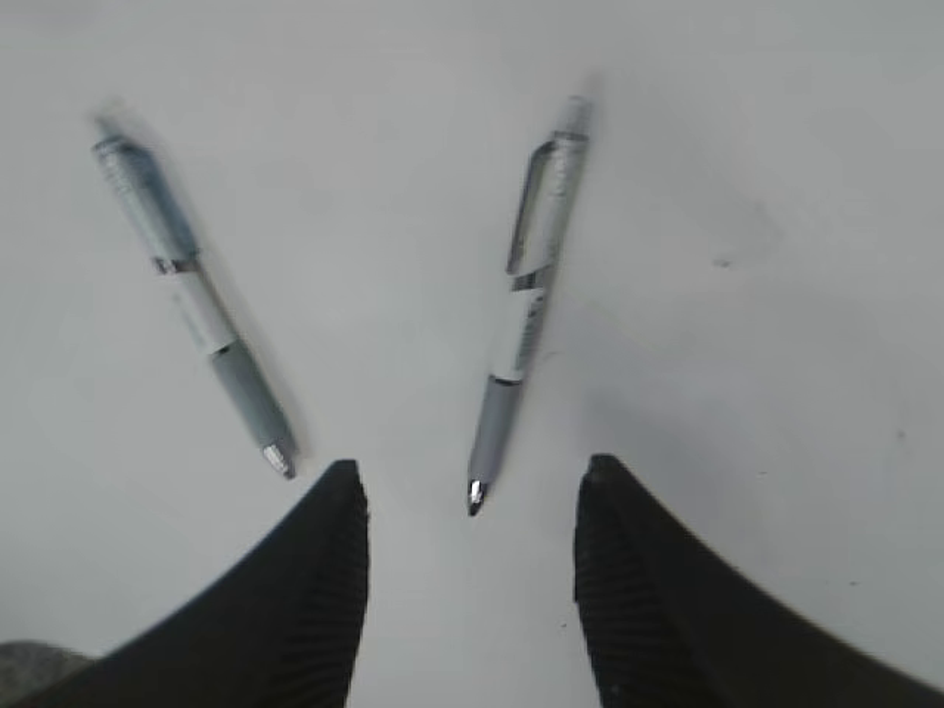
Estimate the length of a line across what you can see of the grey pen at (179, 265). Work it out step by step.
Physical size ≈ 14.7 cm
Edge pixels: (106, 118), (286, 477)
Size in the image = √((286 − 106)² + (477 − 118)²) = 402 px
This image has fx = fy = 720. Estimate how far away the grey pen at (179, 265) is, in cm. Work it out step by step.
Depth = focal length × physical size ÷ size in the image = 720 × 14.7 ÷ 402 = 26.3 cm
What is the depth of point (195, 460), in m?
0.293
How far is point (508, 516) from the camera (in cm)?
27.3
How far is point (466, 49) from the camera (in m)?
0.235
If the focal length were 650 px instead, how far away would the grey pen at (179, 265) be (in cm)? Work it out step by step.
Depth = focal length × physical size ÷ size in the image = 650 × 14.7 ÷ 402 = 23.8 cm
